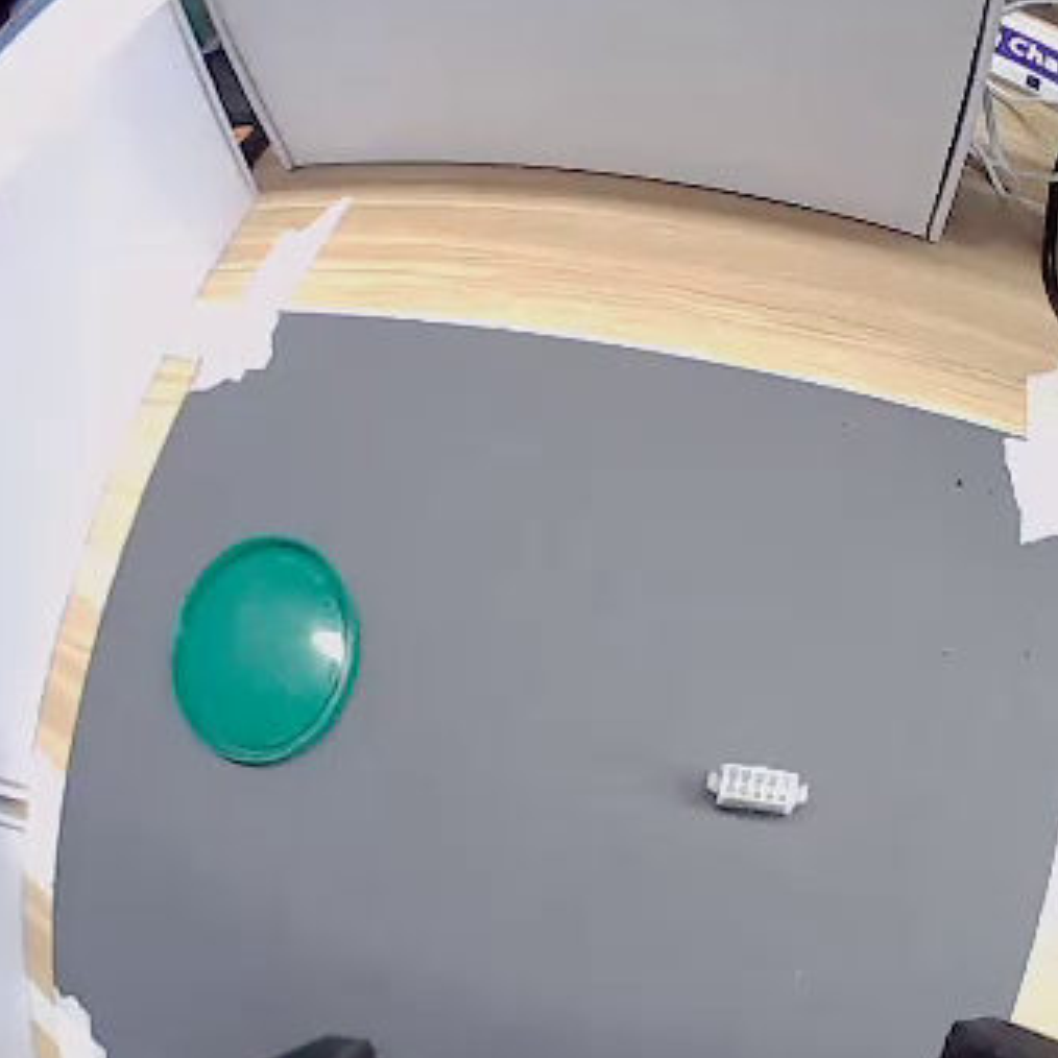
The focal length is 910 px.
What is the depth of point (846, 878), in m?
0.27
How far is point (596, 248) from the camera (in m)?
0.36
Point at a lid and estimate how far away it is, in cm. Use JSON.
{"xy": [267, 646], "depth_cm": 30.5}
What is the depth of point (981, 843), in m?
0.27
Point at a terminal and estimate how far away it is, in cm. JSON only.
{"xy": [755, 784], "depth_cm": 26.4}
